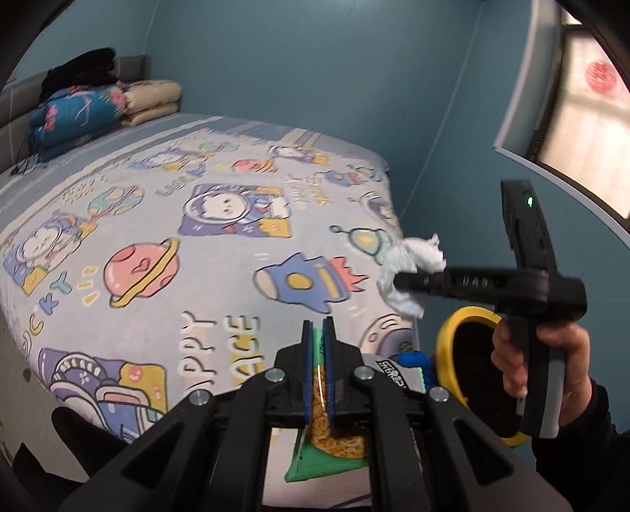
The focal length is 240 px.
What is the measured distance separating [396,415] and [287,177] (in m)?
0.773

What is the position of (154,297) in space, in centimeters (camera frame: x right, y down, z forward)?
(-24.4, 4.5, 30.9)

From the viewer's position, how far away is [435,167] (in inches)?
52.61

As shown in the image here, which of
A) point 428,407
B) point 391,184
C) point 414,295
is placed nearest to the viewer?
point 428,407

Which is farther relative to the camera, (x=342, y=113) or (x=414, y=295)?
(x=342, y=113)

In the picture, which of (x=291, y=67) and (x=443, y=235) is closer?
(x=443, y=235)

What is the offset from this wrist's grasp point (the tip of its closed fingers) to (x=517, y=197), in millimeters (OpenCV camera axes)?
(159, -90, 4)

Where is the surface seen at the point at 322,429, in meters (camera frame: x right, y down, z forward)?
(0.003, 0.062, 0.079)

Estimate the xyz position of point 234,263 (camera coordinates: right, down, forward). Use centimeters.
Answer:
(-14.3, -0.8, 41.3)

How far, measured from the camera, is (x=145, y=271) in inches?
13.36

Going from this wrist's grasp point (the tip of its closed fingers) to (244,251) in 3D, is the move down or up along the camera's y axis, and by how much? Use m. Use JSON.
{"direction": "up", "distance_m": 0.066}

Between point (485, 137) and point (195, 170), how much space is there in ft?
3.936

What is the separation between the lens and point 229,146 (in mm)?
902

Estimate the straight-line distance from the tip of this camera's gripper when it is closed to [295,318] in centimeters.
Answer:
23.3

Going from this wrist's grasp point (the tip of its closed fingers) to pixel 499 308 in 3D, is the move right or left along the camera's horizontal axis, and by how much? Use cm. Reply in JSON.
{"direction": "right", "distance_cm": 13.1}

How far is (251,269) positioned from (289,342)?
15.5 centimetres

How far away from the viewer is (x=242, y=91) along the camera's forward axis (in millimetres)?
1409

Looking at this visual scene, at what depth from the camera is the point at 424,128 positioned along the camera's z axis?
1368 mm

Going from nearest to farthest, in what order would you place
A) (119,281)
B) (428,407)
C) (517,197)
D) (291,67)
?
(428,407) < (517,197) < (119,281) < (291,67)

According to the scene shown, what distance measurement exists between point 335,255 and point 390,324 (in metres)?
0.187

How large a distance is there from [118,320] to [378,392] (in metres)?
0.358

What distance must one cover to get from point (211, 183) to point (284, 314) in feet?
1.566

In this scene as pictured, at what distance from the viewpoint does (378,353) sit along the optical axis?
1.102ft

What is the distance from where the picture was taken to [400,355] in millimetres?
331

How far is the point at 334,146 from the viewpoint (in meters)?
1.279

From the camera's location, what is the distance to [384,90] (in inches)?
49.74

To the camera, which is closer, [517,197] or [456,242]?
[517,197]
